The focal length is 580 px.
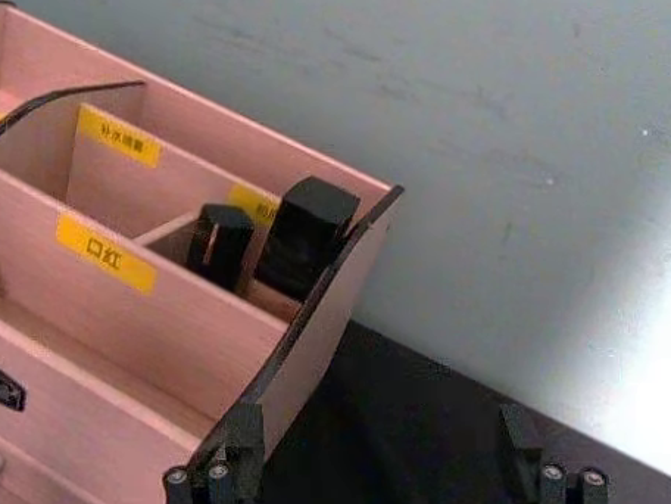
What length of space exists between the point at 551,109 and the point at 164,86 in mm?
240

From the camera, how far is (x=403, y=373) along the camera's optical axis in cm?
40.5

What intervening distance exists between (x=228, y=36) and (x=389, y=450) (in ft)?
0.98

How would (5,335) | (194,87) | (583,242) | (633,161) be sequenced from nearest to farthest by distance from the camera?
(5,335)
(633,161)
(583,242)
(194,87)

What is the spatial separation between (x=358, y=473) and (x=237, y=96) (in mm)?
273

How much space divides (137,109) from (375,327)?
0.796 ft

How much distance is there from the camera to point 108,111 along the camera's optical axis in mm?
320

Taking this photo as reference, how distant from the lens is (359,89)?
15.61 inches

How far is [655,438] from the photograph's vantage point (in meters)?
0.43

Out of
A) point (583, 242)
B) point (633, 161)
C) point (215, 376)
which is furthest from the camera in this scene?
point (583, 242)

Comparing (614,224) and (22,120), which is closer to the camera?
(22,120)

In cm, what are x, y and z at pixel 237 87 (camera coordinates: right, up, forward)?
(-7.1, 12.0, 42.4)

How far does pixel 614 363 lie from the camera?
41.9cm

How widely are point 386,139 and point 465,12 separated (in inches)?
3.82

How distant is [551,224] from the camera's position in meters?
0.39

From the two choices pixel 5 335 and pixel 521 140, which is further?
pixel 521 140

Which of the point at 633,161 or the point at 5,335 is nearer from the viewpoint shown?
the point at 5,335

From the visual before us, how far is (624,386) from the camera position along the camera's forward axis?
424 millimetres

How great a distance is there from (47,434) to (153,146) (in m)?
0.14

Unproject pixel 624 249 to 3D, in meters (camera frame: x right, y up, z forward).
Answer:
(0.196, 0.001, 0.385)

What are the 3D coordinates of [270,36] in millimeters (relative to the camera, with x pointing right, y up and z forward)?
(-45, 150, 401)

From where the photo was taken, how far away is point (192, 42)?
1.381ft

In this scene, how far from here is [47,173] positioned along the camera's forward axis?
0.30 m
